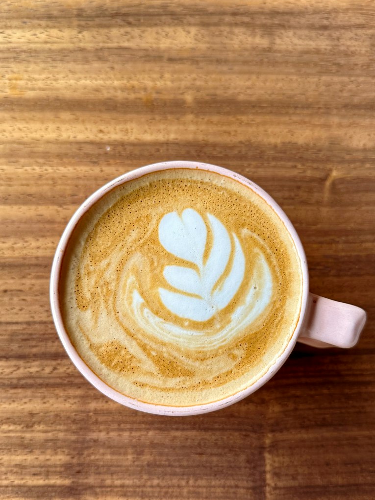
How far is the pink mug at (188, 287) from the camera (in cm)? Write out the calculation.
Edge pixels: (51, 313), (366, 313)
Actual size ≈ 11.8 cm
Size in pixels = 366 - 51 = 315 px
Focal length ≈ 550 px
Distance from the camera = focal length * actual size / size in pixels = 550 * 11.8 / 315 = 20.6 cm
